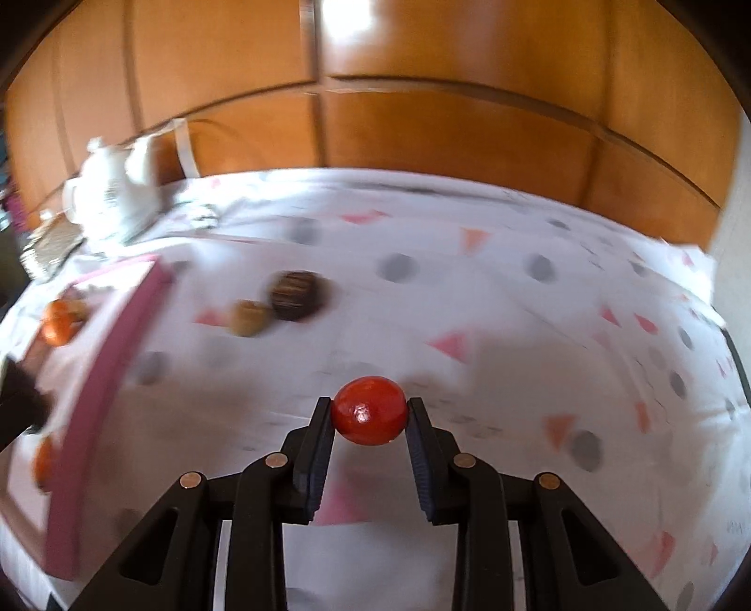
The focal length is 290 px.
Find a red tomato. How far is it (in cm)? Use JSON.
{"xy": [369, 412], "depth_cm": 10.5}
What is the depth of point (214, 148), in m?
0.351
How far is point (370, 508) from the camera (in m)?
0.121
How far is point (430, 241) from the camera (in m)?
0.248
